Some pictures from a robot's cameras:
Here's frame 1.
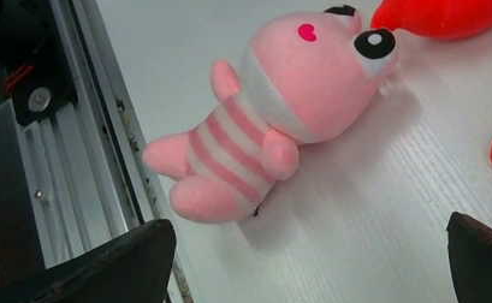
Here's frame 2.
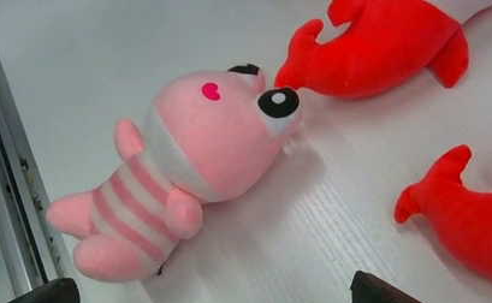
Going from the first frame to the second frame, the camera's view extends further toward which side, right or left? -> Right
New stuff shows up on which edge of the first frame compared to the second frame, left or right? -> Left
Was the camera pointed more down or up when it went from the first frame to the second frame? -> Up
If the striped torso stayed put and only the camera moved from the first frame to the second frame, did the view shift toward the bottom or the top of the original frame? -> The top
